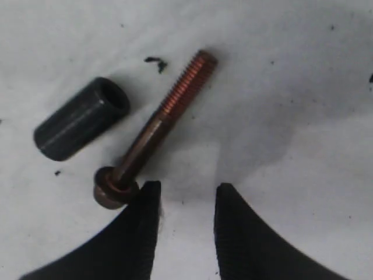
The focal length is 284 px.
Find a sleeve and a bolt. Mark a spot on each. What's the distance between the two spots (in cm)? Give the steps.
Sleeve: pixel (82, 119), depth ≈ 10.3 cm
Bolt: pixel (157, 124), depth ≈ 11.0 cm
Gap in the image plane ≈ 2.6 cm
Depth gap = 11.0 − 10.3 = 0.7 cm
Straight-line distance = √(gap in the image plane² + depth gap²) = √(2.6² + 0.7²) = 2.7 cm
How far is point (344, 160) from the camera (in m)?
0.121
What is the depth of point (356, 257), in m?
0.145
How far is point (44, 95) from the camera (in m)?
0.116
